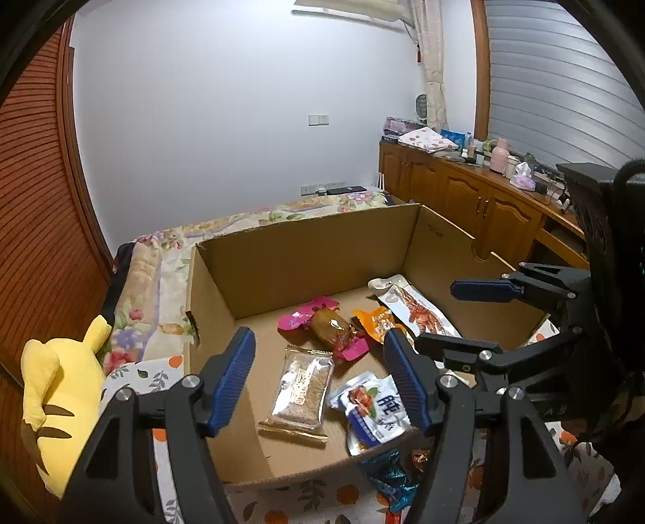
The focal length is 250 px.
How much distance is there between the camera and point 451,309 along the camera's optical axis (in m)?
0.293

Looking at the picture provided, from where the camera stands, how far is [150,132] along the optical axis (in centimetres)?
125.8

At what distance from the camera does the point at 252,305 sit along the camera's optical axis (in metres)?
0.311

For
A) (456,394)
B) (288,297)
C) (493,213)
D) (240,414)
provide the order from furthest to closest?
(493,213) → (288,297) → (240,414) → (456,394)

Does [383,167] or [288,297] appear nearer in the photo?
[288,297]

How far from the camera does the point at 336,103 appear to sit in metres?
1.668

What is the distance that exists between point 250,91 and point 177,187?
0.899 meters

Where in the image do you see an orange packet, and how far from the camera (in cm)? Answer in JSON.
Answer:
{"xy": [377, 321], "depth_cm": 29.9}

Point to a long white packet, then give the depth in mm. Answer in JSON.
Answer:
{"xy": [415, 308], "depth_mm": 306}

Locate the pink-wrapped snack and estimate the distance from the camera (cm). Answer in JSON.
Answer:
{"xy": [329, 329], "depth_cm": 26.9}

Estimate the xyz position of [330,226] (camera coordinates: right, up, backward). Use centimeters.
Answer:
(1.1, 5.0, -29.5)

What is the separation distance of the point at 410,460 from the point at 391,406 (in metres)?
0.061

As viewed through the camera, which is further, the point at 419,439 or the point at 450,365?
the point at 419,439

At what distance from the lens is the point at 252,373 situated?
25.3 cm

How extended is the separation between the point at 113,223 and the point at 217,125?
3.795 feet

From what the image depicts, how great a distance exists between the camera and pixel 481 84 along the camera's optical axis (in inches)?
45.25

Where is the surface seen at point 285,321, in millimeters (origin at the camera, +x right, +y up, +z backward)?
(-45, -68, -311)

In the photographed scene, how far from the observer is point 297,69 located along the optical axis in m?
1.403

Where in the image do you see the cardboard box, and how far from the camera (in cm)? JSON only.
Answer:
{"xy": [306, 258], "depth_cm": 30.6}

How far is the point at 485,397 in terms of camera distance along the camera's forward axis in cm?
6.2

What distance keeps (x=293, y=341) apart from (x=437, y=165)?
1.640 meters
